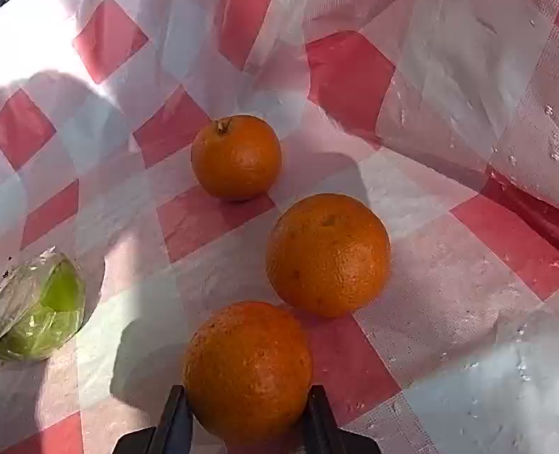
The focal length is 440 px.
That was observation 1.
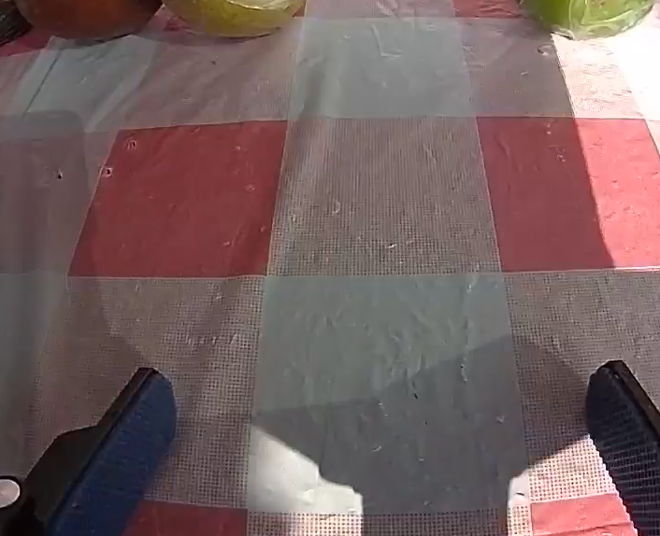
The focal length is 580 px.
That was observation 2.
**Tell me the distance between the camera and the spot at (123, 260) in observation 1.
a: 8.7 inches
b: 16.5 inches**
a: 8.7 inches

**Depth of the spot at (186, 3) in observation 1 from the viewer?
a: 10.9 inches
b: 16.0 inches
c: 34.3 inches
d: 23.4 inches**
a: 10.9 inches

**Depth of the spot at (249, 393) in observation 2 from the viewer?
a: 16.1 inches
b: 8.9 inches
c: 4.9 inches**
c: 4.9 inches

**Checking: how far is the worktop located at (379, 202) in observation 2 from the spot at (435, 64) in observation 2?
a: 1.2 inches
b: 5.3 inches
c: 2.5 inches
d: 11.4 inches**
c: 2.5 inches

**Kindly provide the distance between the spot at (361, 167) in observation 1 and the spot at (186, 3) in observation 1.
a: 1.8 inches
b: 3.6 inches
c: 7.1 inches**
c: 7.1 inches

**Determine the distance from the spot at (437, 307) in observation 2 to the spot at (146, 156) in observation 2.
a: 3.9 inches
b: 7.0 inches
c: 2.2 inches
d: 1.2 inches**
a: 3.9 inches

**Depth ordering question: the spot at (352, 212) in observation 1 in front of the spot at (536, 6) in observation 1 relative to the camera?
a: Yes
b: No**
b: No

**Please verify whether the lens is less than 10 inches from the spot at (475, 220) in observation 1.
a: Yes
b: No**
a: Yes

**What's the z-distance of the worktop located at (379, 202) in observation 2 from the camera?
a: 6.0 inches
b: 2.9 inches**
a: 6.0 inches

